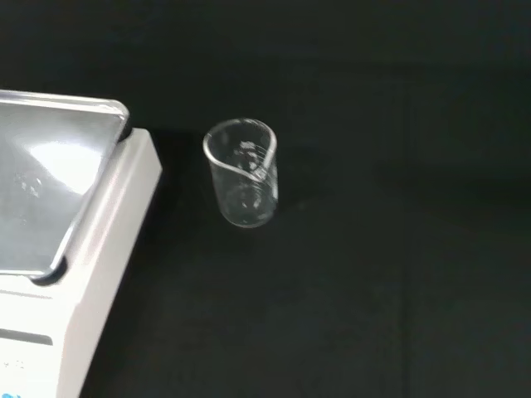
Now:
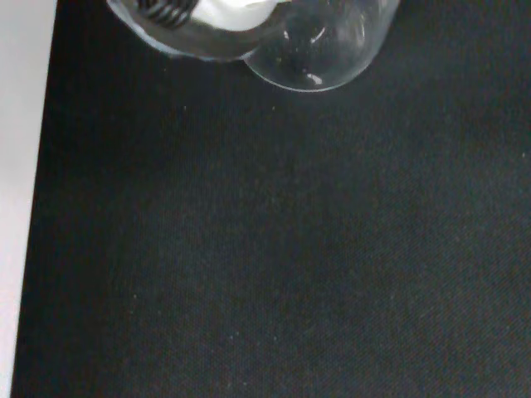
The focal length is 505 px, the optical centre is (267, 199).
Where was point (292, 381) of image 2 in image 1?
[192, 350]
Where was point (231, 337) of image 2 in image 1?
[176, 331]
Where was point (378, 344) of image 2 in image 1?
[227, 344]
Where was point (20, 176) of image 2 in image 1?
[120, 263]
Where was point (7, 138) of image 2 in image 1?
[119, 250]
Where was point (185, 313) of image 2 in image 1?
[162, 321]
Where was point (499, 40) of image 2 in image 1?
[316, 238]
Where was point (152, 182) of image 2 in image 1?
[164, 273]
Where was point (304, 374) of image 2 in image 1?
[197, 349]
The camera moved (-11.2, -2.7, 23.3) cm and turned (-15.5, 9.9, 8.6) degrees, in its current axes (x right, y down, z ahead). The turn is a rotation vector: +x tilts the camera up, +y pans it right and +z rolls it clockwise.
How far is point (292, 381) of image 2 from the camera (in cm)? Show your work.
Match in image 1: (192, 350)
Lens distortion: small
Corrected for the turn = (192, 350) rotated by (15.5, -9.9, -8.6) degrees = (119, 228)
Disparity in x = 119 − 292 = -173 px
Pixels from centre = 119 − 267 = -148 px
Depth = (focal length × move right − pixels from centre × move ahead) ÷ disparity = (505 × (-11.2) − (-148) × 23.3) ÷ (-173) = (-5656 − (-3448.4)) ÷ (-173) = -2207.6 ÷ (-173) = 12.8 cm
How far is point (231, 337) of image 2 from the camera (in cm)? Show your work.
Match in image 1: (176, 331)
Lens distortion: small
Corrected for the turn = (176, 331) rotated by (15.5, -9.9, -8.6) degrees = (98, 213)
Disparity in x = 98 − 231 = -133 px
Pixels from centre = 98 − 267 = -169 px
Depth = (focal length × move right − pixels from centre × move ahead) ÷ disparity = (505 × (-11.2) − (-169) × 23.3) ÷ (-133) = (-5656 − (-3937.7)) ÷ (-133) = -1718.3 ÷ (-133) = 12.9 cm
